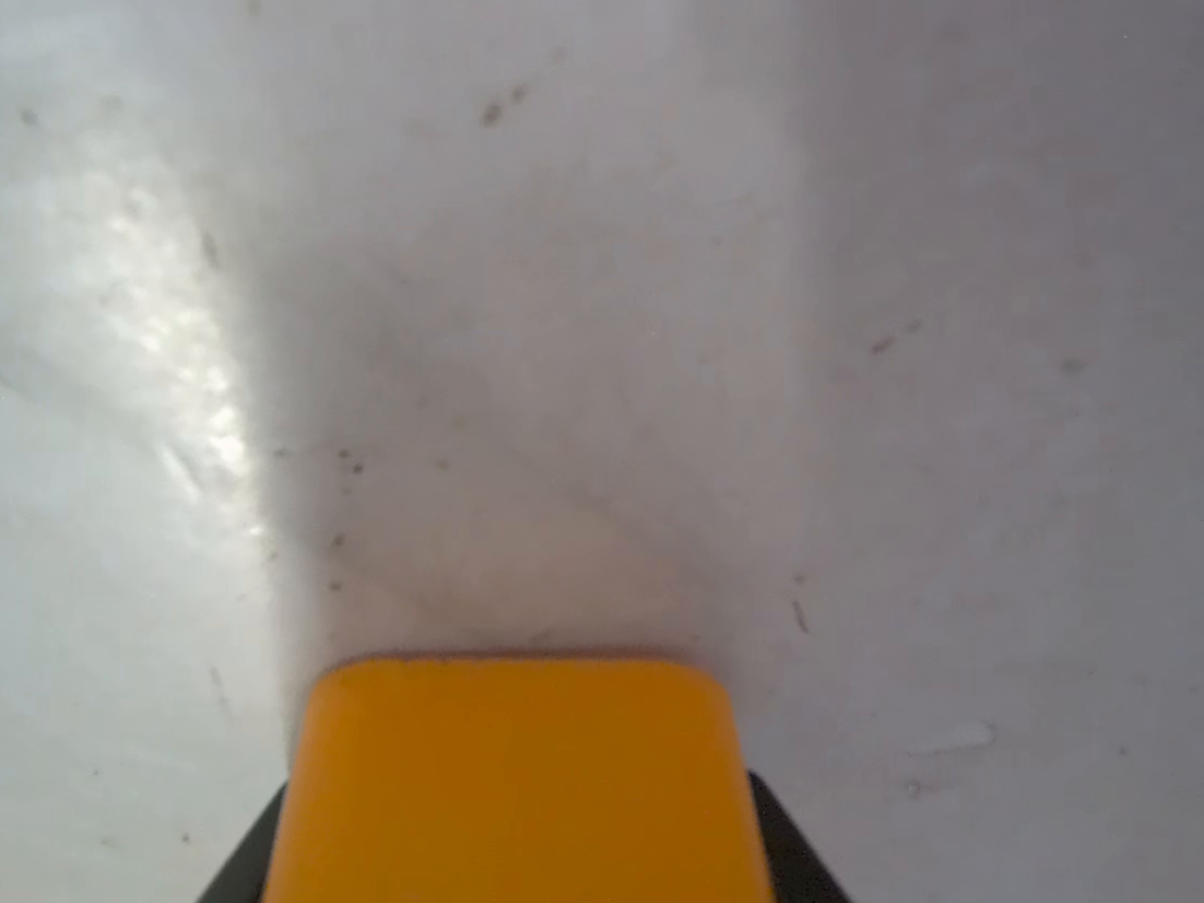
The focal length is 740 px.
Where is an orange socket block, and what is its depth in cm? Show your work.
Position in the image: (521, 889)
Endpoints: (272, 862), (765, 862)
Apparent size = 765 - 272 = 493 px
True size ≈ 4.6 cm
Depth = focal length * true size / apparent size = 740 * 4.6 / 493 = 6.9 cm
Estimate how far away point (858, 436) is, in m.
0.07
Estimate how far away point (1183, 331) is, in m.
0.07
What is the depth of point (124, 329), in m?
0.06
